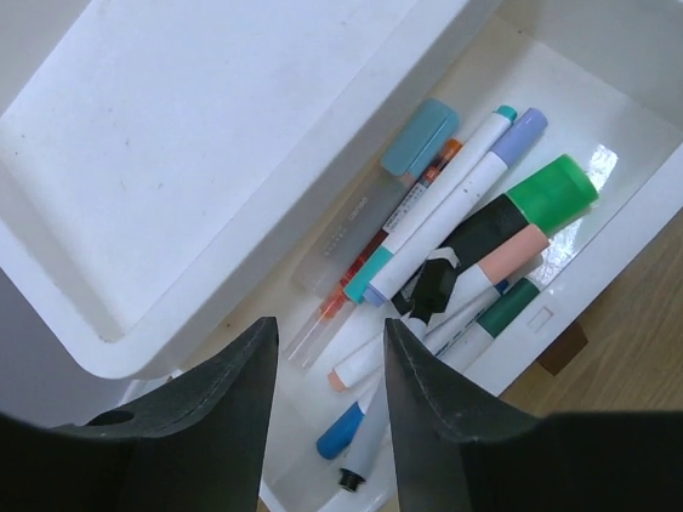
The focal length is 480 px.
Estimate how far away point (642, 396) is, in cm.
33.7
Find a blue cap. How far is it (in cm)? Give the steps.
Position in the image: (523, 135)
Edge pixels: (501, 157), (542, 114)
Size in the image = sqrt((542 - 501)^2 + (157 - 114)^2) = 59 px
True size: about 2.9 cm
Depth = focal length * true size / size in the image = 480 * 2.9 / 59 = 23.6 cm
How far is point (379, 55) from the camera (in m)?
0.173
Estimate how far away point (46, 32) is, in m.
0.243
